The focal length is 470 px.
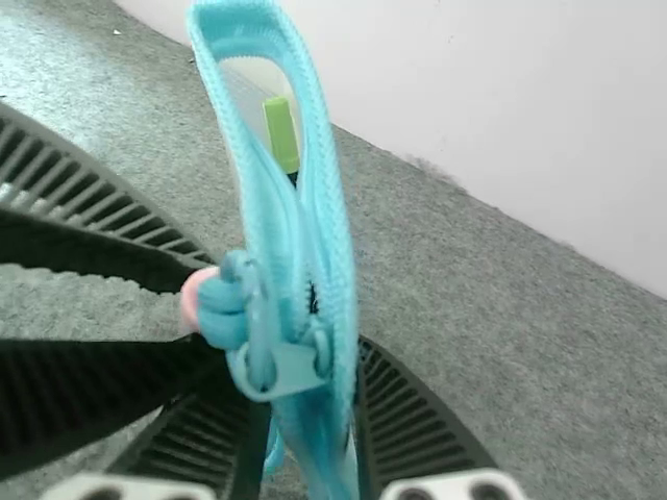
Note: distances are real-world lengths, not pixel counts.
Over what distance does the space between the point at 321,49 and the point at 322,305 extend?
0.444 metres

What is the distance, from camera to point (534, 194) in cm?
44.3

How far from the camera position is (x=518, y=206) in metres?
0.446

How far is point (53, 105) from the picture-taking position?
0.397 metres

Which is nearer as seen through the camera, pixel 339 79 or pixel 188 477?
pixel 188 477

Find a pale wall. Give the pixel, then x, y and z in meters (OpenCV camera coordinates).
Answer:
(500, 94), at (0.141, -0.139, 0.420)

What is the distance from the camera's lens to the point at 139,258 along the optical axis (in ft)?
0.356

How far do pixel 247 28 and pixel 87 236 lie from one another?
0.221 ft

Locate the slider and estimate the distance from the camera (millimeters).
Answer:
(283, 365), 95 millimeters

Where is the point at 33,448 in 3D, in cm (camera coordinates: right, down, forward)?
(-4.9, 3.2, 7.4)

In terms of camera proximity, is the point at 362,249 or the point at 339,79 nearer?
the point at 362,249

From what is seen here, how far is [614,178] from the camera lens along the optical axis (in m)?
0.405

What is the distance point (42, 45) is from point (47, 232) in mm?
471

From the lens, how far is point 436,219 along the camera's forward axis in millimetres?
392

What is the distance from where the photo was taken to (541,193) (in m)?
0.441

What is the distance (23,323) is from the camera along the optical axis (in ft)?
0.889

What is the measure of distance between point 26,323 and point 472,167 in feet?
1.264

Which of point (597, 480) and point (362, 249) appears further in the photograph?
point (362, 249)

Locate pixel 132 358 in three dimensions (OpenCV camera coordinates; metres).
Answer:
(-0.042, 0.022, 0.094)
